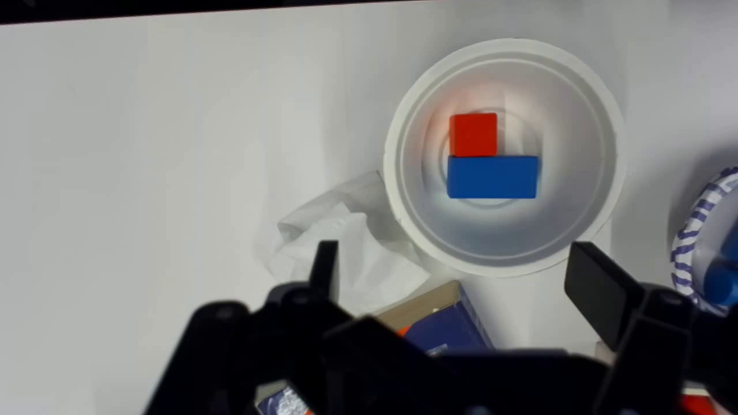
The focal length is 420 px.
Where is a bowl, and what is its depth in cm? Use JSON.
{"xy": [576, 167], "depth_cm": 29.9}
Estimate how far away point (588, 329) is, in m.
0.352
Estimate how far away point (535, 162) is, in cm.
29.7
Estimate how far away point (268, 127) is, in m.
0.349
